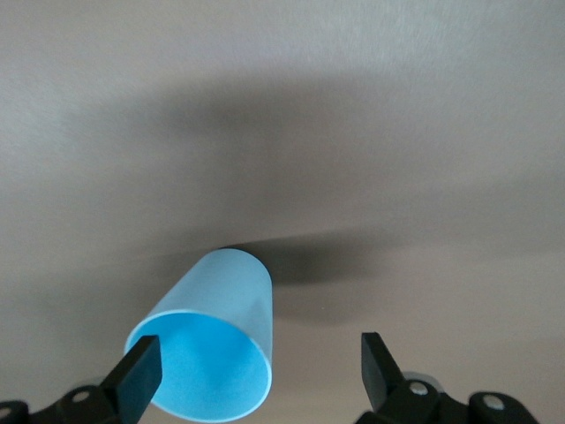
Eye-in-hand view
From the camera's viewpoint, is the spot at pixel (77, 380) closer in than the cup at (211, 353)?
No
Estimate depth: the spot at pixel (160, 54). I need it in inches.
7.5in
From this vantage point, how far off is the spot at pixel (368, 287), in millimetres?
239mm
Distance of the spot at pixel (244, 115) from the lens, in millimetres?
201mm
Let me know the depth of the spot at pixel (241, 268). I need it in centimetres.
21.2cm
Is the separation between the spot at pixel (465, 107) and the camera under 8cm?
No
